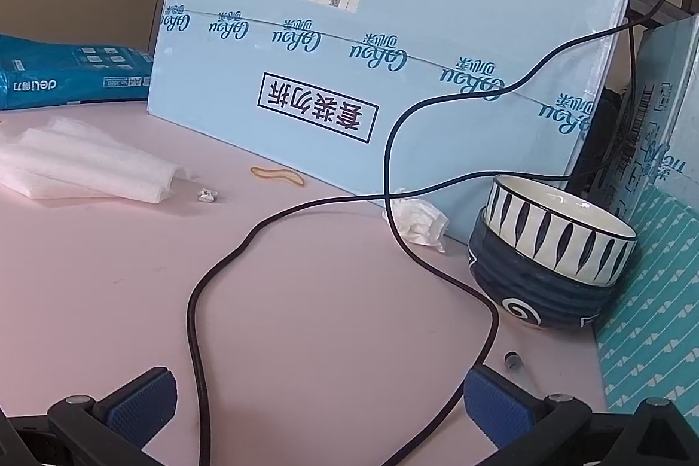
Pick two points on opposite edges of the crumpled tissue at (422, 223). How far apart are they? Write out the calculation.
Real span: about 4.1 cm
Endpoints: (393, 216), (446, 230)
Span in the image = sqrt((446 - 393)^2 + (230 - 216)^2) = 55 px
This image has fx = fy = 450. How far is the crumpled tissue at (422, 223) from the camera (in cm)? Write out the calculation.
Depth = focal length * real span / span in the image = 450 * 4.1 / 55 = 33.5 cm
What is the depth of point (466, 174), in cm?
33.8
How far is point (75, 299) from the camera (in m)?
0.186
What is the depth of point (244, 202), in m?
0.325
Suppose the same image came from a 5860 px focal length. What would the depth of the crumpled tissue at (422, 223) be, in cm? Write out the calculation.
Depth = focal length * real span / span in the image = 5860 * 4.1 / 55 = 436.8 cm
